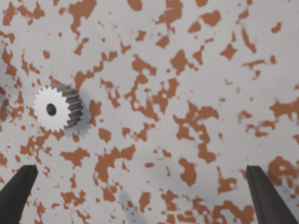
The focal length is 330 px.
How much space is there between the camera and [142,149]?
161 millimetres

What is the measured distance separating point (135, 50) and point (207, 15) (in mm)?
36

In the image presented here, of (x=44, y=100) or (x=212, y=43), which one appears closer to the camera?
(x=212, y=43)

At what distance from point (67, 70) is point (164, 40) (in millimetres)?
56

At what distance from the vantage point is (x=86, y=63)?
0.537 feet

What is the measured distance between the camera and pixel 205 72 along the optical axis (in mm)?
139

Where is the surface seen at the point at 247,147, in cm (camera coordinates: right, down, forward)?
(4.2, 1.5, 13.8)

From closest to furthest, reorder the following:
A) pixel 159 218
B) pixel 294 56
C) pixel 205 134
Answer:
pixel 294 56 < pixel 205 134 < pixel 159 218

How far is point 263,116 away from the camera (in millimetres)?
132

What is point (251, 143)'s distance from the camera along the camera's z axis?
0.137 meters

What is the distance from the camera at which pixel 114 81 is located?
0.522ft

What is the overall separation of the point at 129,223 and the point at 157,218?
0.018 metres

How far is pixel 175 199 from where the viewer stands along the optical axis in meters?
0.159

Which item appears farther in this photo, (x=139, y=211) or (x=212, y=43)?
(x=139, y=211)

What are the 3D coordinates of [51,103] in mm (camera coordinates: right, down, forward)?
(-50, -4, 170)

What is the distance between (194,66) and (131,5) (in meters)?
0.040

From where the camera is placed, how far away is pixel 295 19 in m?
0.120
